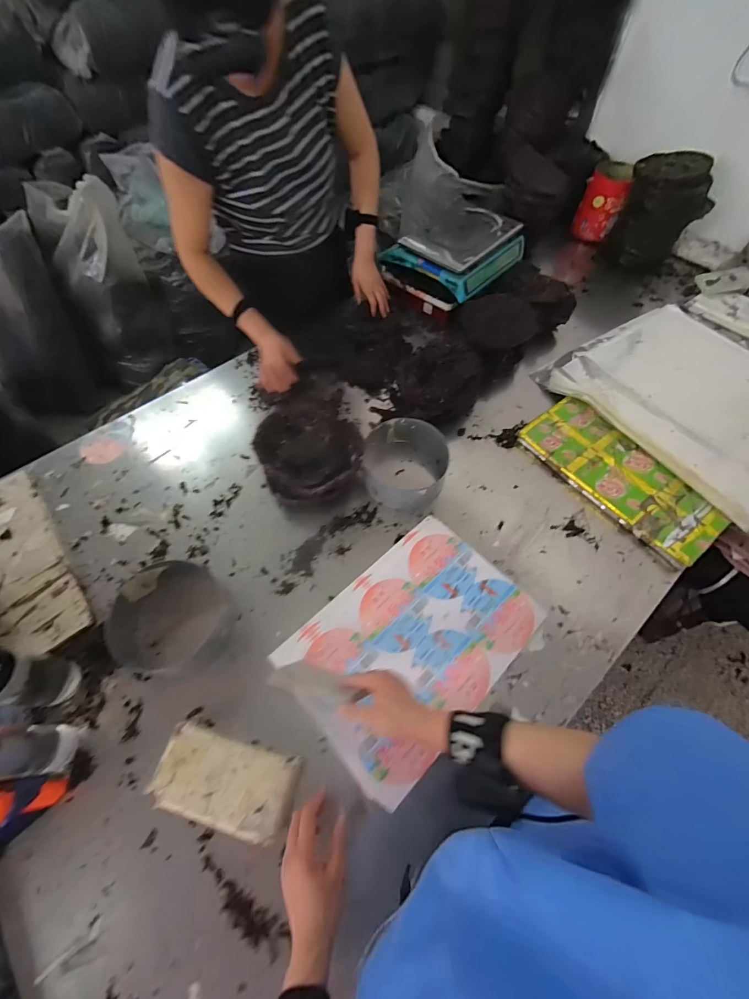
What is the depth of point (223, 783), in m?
0.544
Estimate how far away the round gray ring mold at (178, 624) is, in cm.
68.1
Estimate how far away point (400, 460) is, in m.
0.829
